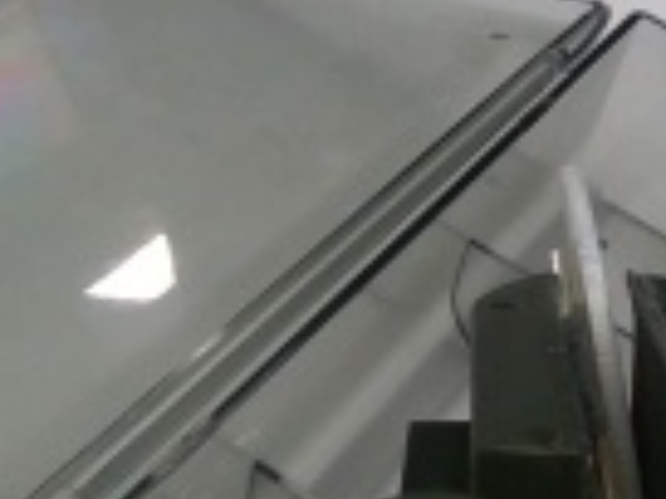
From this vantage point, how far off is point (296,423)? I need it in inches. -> 7.1 in
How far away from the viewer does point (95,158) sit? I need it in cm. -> 21.9 cm
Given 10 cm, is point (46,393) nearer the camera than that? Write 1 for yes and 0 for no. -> 0
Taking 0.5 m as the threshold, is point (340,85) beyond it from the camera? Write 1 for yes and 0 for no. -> 0
